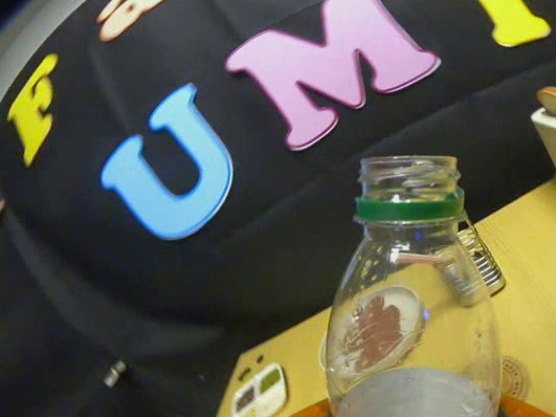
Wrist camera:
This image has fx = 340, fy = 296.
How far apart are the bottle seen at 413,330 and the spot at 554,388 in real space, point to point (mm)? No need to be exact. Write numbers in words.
Two hundred seventy-six millimetres
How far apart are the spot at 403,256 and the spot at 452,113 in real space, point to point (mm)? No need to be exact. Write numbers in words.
Six hundred thirty-four millimetres
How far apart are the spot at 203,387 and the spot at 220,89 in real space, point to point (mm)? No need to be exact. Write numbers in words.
Nine hundred nineteen millimetres
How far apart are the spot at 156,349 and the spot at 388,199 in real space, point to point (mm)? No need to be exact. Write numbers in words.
One thousand eleven millimetres
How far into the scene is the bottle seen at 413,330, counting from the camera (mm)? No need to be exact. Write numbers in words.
Seventy-eight millimetres
